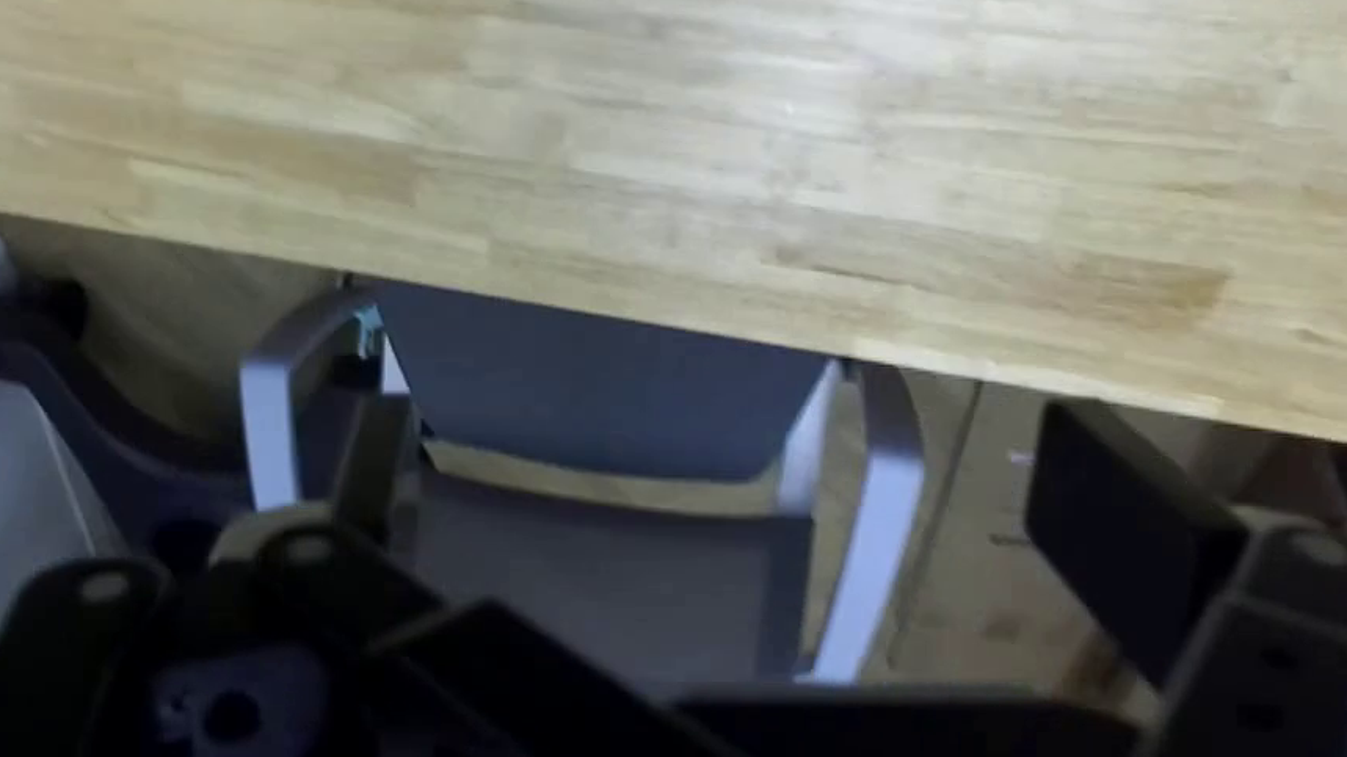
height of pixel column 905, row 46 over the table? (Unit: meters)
0.000 meters.
